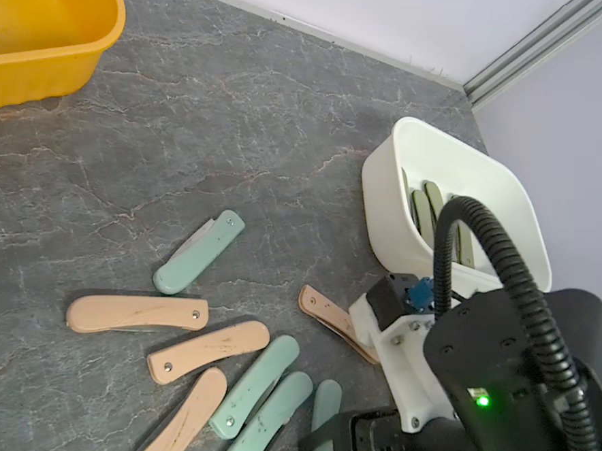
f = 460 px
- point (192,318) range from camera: 0.327 m
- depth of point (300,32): 0.579 m
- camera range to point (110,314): 0.291 m
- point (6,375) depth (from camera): 0.249 m
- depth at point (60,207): 0.309 m
